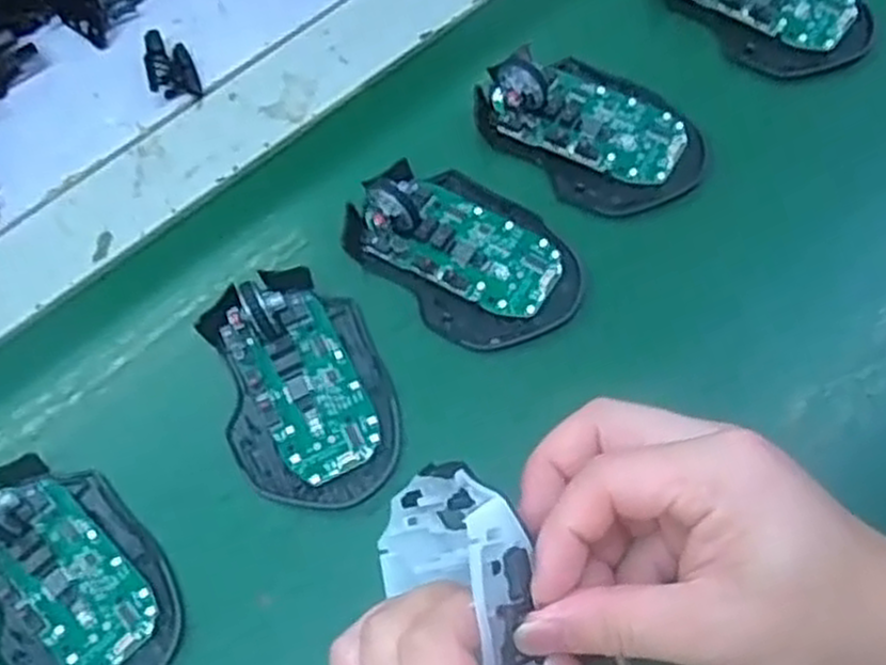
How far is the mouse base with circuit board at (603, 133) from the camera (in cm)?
41.8
